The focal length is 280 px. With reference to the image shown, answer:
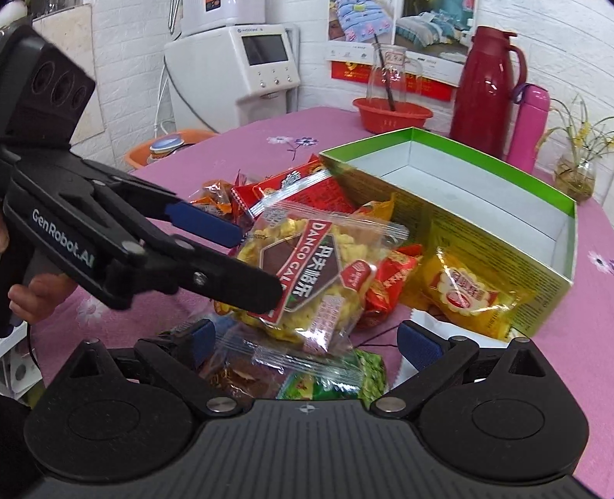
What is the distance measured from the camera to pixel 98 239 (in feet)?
0.210

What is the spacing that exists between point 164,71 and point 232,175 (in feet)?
2.751

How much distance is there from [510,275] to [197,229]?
9.56 inches

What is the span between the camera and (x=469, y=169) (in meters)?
0.366

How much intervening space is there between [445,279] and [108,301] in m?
0.202

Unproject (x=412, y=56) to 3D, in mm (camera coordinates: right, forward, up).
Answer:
(259, 559, 475)

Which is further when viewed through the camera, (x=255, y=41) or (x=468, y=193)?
(x=255, y=41)

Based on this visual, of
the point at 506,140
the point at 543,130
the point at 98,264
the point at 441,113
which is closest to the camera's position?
the point at 98,264

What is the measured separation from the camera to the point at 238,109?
2.411 ft

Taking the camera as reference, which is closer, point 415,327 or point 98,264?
point 98,264

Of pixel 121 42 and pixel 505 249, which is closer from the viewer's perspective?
pixel 505 249

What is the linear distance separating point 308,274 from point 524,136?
0.527 metres

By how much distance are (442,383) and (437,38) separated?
737 millimetres

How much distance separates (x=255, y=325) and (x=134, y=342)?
0.130 meters

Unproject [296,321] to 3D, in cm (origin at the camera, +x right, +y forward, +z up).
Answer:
(-0.5, 14.1, -3.6)

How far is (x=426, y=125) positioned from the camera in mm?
652

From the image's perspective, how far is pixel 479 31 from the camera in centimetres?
38.2

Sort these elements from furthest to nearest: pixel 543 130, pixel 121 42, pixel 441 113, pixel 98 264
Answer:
1. pixel 121 42
2. pixel 441 113
3. pixel 543 130
4. pixel 98 264

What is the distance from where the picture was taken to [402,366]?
16.2 centimetres

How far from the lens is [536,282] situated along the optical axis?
0.170m

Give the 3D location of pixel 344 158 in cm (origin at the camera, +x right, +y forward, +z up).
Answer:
(4.5, 33.2, 11.0)

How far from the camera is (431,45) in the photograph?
0.514 m

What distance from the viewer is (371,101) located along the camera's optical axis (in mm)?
594
